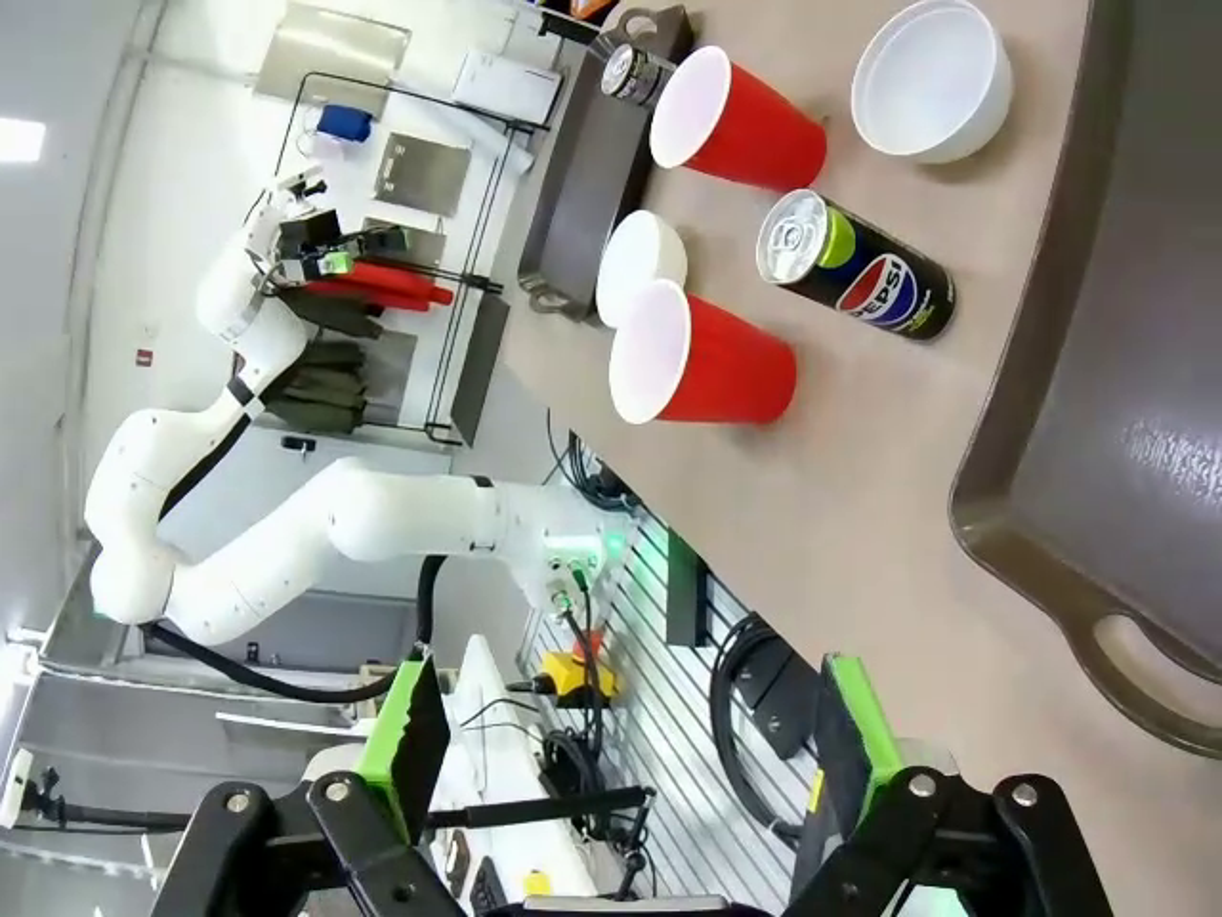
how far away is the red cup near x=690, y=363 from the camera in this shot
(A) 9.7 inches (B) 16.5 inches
(B) 16.5 inches
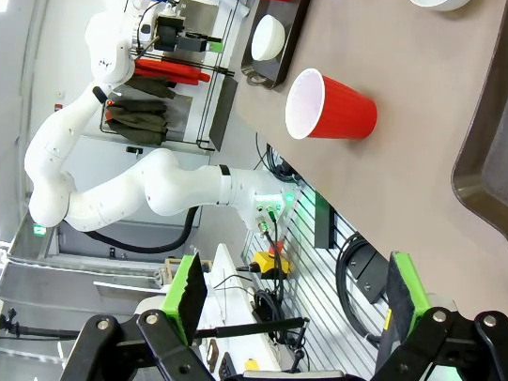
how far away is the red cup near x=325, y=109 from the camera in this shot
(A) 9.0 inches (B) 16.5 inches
(B) 16.5 inches
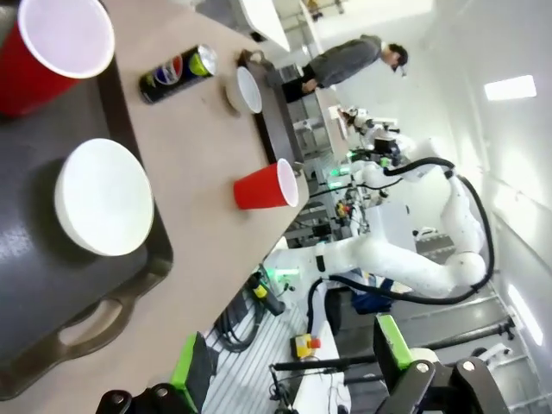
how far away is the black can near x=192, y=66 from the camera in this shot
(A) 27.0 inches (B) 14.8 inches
(B) 14.8 inches
